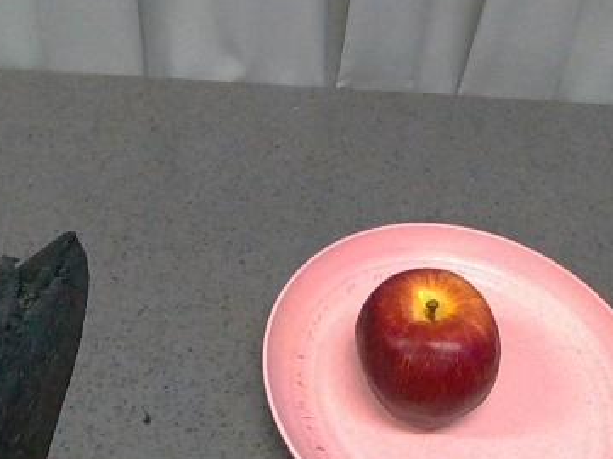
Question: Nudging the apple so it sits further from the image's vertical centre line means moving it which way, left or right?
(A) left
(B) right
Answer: (B) right

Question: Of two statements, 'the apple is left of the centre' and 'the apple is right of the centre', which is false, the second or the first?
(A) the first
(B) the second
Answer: (A) the first

